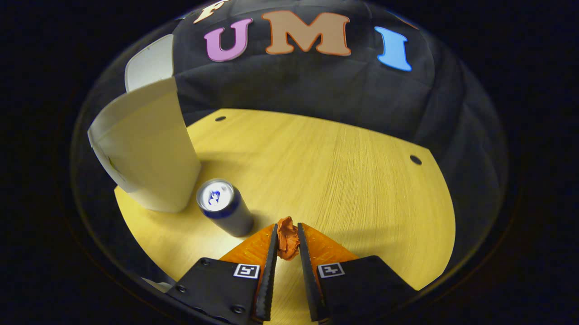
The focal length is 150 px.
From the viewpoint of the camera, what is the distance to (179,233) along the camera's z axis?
0.728ft

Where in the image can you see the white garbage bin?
(149,153)

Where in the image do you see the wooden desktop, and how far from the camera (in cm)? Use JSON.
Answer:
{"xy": [344, 171], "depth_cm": 34.7}

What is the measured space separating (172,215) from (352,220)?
37.7cm

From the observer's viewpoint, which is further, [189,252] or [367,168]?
[367,168]

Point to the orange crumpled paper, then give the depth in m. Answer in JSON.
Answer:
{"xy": [287, 243], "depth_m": 0.124}

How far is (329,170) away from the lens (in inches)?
13.77

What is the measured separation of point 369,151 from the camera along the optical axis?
16.28 inches

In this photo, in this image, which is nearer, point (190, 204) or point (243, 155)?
point (190, 204)

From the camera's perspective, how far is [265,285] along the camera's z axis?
0.057 m

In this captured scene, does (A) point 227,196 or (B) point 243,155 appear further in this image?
(B) point 243,155

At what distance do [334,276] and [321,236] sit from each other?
61mm

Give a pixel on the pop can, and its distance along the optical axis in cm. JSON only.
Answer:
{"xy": [225, 207], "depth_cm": 15.9}

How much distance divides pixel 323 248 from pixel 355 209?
0.205 meters

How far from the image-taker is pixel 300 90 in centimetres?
52.9

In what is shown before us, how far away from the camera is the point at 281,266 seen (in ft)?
0.616

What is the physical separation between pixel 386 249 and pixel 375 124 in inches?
22.46

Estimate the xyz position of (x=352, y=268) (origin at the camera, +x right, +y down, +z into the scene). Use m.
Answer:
(0.038, 0.058, 0.061)

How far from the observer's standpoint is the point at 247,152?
15.87 inches

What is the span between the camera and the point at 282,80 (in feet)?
1.669

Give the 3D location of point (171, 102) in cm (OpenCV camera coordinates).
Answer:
(-21.3, -15.9, 18.5)
